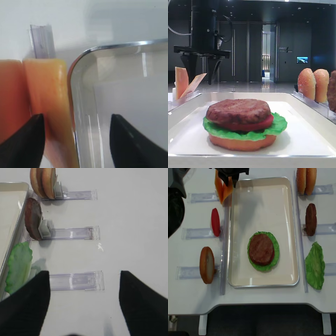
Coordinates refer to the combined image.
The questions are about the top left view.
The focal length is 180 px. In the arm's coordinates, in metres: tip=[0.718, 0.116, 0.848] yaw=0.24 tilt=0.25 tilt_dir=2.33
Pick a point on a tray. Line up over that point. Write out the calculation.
Tray: pixel (121, 91)
Spot straight below the gripper: (77, 121)
Error right in the image ~ 0.037 m
Error up in the image ~ 0.007 m
Image right, in the arm's axes = (cos(yaw), sin(yaw)) = (cos(0.24), sin(0.24)) = (0.971, 0.238)
Image up, in the arm's axes = (-sin(yaw), cos(yaw)) = (-0.238, 0.971)
Move = error right * image right + error up * image up = 0.037 * (0.971, 0.238) + 0.007 * (-0.238, 0.971) = (0.034, 0.016) m
New position = tip + move = (0.718, 0.116) + (0.034, 0.016) = (0.752, 0.132) m
Length of the move = sqrt(0.034**2 + 0.016**2) = 0.038 m
Already lined up (within 0.02 m)? 0.038 >= 0.02, so no
